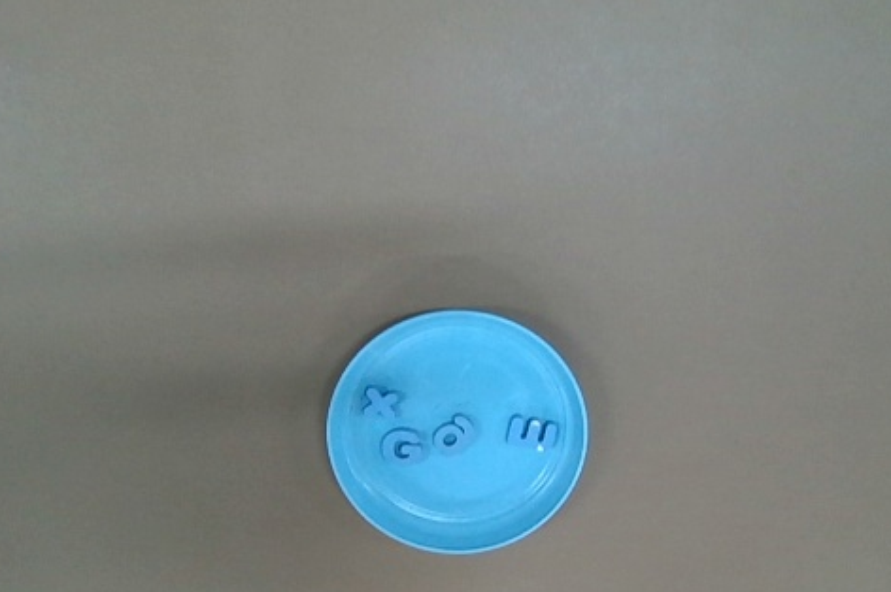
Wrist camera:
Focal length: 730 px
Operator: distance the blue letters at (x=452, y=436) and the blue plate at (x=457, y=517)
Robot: About 7 cm.
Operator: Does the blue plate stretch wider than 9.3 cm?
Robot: Yes.
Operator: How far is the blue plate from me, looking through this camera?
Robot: Close to 59 cm.
